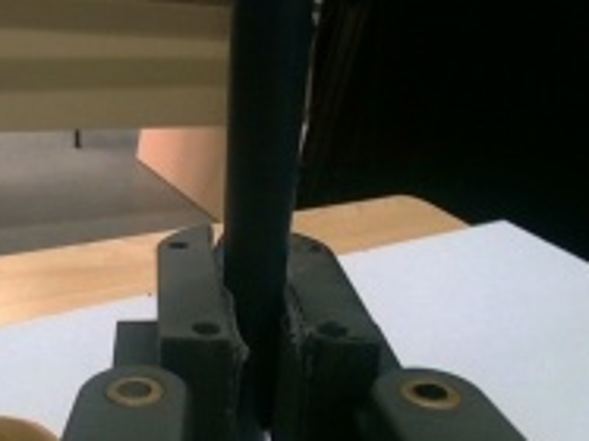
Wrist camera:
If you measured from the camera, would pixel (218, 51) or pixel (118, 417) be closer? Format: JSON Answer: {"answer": "pixel (118, 417)"}
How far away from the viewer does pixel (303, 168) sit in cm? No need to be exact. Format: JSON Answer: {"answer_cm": 168}
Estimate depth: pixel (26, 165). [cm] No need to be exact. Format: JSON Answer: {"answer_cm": 216}
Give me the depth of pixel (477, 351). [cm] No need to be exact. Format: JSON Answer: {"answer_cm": 45}
